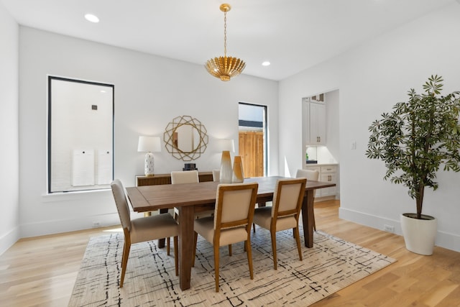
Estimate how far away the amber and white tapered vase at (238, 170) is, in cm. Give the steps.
Edge pixels: (238, 155), (238, 182)
Physical size: about 30.4 cm
Size in pixels = 182 - 155 = 27 px
Focal length: about 230 px
Depth = focal length * physical size / size in pixels = 230 * 30.4 / 27 = 259.0 cm
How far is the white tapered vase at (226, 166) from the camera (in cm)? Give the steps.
Edge pixels: (227, 150), (225, 183)
Physical size: about 36.8 cm
Size in pixels = sqrt((227 - 225)^2 + (183 - 150)^2) = 33 px
Depth = focal length * physical size / size in pixels = 230 * 36.8 / 33 = 256.5 cm
